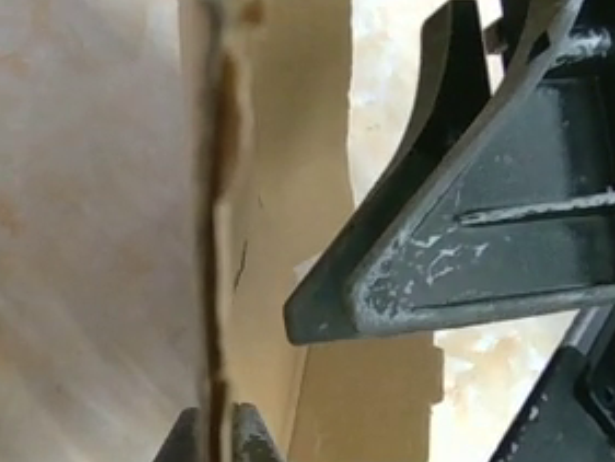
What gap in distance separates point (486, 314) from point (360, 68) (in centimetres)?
25.1

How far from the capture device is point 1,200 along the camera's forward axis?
31.8 centimetres

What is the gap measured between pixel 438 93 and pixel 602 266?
84 mm

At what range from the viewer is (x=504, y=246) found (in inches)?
8.94

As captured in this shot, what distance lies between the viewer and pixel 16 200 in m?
0.32

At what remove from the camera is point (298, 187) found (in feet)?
0.72

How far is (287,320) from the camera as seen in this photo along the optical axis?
0.22 meters

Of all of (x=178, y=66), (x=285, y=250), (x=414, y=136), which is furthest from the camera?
(x=178, y=66)

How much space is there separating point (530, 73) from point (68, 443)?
18.2 centimetres

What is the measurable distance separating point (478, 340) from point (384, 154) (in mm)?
95

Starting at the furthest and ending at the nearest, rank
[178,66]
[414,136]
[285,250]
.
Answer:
[178,66] > [414,136] > [285,250]

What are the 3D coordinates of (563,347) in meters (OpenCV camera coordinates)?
(0.125, 0.058, 0.475)

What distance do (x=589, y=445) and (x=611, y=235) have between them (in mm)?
250

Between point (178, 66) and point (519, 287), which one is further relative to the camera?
point (178, 66)

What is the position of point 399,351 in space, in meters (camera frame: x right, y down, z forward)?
(0.024, 0.032, 0.252)

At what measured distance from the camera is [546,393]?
0.45 metres

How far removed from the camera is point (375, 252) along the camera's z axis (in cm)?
21.7

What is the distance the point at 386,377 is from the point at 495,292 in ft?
0.14

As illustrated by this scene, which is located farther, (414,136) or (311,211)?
(414,136)

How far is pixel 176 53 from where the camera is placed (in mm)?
399

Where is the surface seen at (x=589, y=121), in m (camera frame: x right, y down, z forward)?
(0.067, -0.026, 0.237)

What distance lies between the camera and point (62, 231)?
32.8 cm
